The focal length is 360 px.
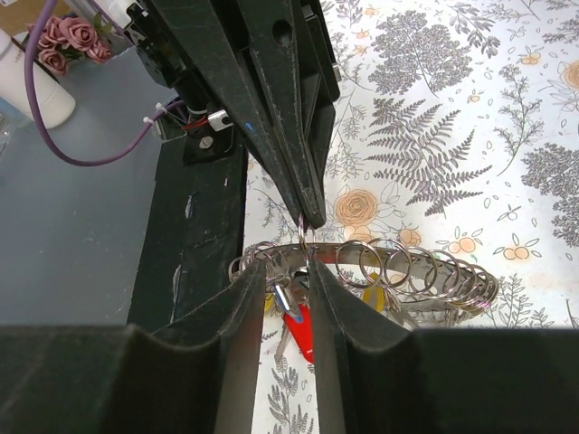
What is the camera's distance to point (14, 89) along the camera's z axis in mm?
549

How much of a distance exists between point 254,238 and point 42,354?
1.044 feet

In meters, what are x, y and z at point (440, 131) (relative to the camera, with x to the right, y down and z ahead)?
(0.143, -0.085, 0.335)

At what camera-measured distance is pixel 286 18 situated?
0.14m

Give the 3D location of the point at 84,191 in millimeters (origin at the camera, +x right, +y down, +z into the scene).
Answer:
(-288, -42, 495)

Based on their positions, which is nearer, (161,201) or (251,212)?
(251,212)

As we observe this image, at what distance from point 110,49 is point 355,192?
0.61 metres

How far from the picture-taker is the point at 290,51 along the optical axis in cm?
14.0

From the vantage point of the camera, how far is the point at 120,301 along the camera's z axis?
37.2 centimetres

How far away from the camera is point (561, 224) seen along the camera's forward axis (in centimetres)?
25.9

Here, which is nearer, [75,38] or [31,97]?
[31,97]

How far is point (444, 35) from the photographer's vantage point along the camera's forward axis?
396 millimetres

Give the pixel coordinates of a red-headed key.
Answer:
(300, 333)

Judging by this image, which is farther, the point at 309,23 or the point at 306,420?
the point at 306,420

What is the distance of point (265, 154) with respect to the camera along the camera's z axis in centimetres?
15.0

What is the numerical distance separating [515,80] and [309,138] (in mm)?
276

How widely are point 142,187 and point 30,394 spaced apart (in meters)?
0.46

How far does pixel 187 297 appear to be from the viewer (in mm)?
345
